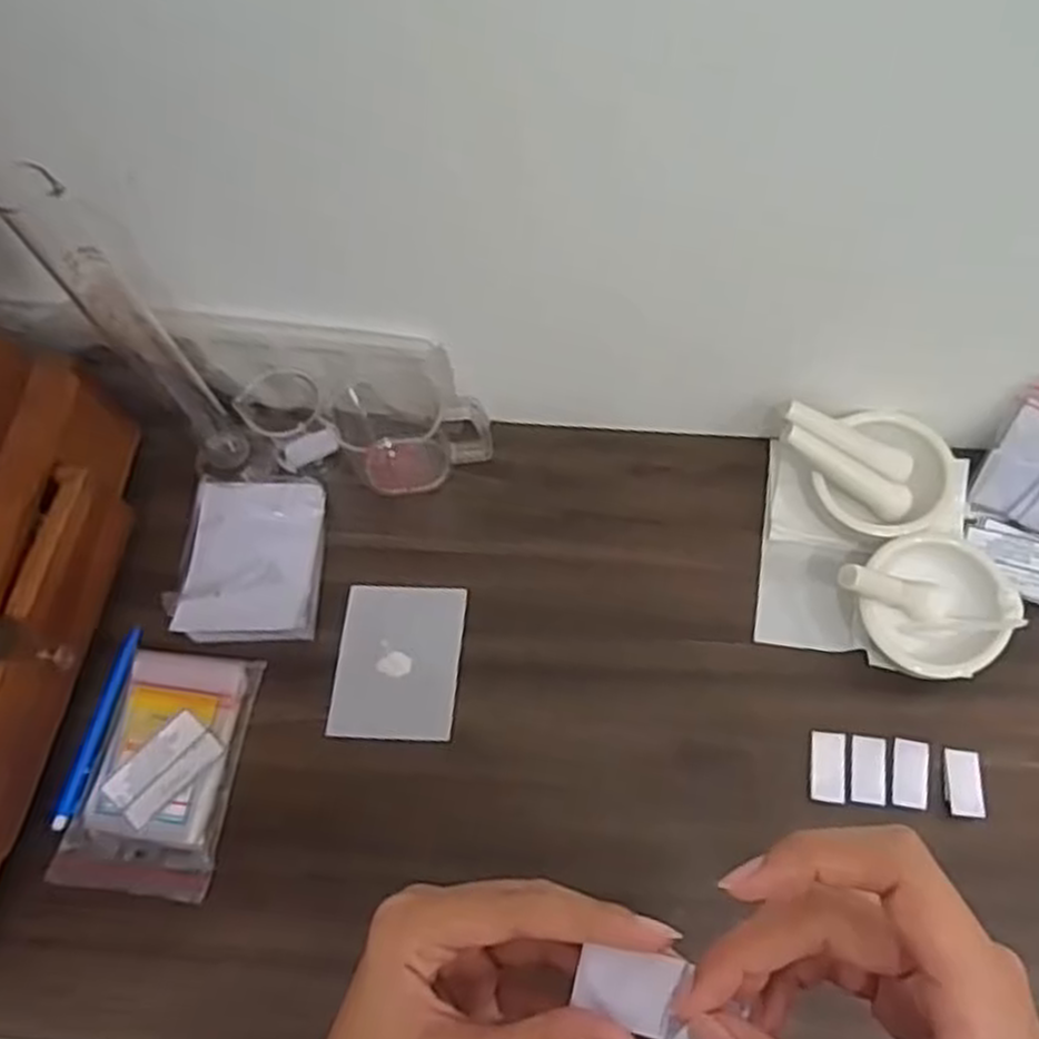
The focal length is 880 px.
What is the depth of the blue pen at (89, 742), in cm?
59.5
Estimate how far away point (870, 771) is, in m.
0.581
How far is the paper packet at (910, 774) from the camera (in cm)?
58.2
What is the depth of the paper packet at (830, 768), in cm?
58.4
